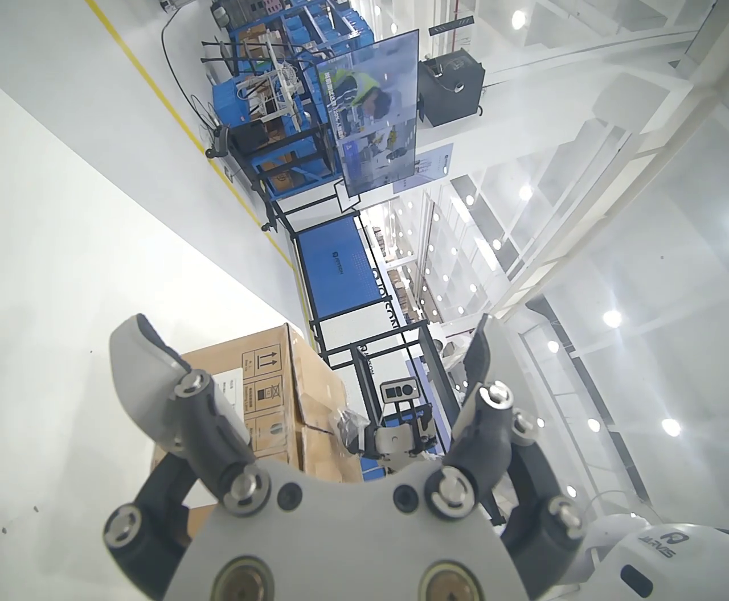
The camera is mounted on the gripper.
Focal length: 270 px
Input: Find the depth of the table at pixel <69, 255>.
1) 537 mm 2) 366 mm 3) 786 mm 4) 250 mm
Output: 4
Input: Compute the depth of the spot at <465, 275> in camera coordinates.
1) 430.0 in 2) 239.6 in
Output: 2
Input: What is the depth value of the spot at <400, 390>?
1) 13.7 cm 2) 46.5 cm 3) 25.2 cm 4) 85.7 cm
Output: 2
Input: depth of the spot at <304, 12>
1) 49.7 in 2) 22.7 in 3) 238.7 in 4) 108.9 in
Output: 4
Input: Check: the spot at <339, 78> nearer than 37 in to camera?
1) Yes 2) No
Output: 2
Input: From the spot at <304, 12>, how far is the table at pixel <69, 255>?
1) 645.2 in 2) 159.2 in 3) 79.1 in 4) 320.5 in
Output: 2
